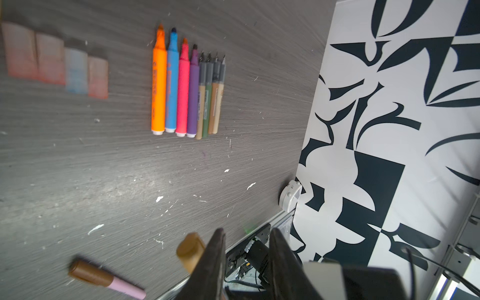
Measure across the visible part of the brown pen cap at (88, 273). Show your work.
Physical size ≈ 5.5 cm
Opposite edges: (70, 266), (111, 282)
Apparent size = √((111 - 70)² + (282 - 266)²) = 44 px
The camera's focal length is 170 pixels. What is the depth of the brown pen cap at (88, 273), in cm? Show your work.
Distance from the camera = focal length · physical size / apparent size = 170 · 5.5 / 44 = 21.2 cm
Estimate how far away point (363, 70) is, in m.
0.555
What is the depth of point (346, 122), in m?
0.599
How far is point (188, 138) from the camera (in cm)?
27.2
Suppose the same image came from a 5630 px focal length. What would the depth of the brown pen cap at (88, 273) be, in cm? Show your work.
Distance from the camera = focal length · physical size / apparent size = 5630 · 5.5 / 44 = 703.8 cm
